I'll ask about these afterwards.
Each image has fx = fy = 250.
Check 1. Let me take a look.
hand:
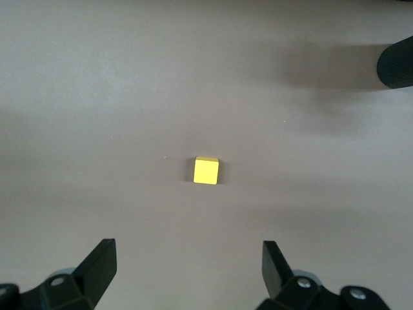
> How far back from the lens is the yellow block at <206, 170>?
536 millimeters
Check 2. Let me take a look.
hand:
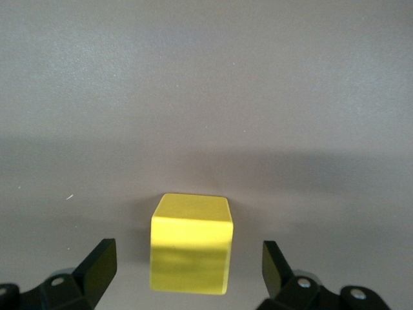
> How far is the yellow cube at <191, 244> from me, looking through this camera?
153 millimeters
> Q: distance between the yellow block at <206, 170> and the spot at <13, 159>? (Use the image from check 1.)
464 millimeters
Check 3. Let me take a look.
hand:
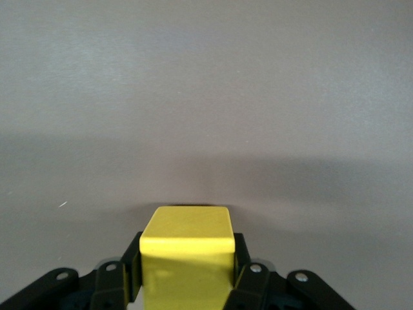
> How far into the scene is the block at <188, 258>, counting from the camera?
132 millimeters
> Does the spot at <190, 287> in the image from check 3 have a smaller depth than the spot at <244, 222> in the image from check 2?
yep
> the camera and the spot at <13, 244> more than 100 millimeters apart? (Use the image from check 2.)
yep
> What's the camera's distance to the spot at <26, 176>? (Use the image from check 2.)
192 millimeters
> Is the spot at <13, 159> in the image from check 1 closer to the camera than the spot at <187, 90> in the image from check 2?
nope
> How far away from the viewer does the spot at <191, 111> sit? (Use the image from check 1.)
566 millimeters
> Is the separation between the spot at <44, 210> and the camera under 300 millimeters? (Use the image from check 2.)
yep
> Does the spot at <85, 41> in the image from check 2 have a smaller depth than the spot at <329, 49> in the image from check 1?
yep
